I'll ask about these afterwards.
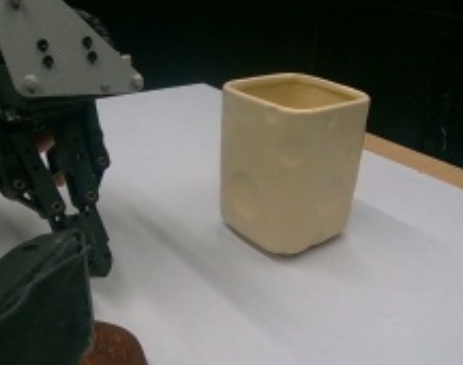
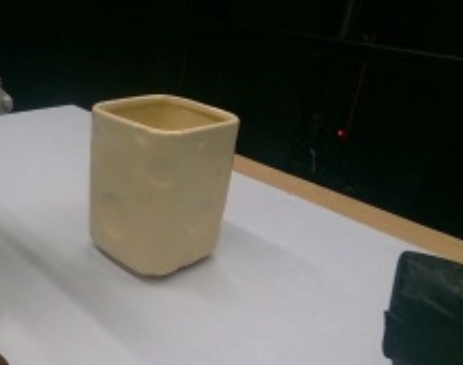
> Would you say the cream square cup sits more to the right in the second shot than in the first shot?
No
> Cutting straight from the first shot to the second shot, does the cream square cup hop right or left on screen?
Left
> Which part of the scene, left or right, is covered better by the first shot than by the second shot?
Left
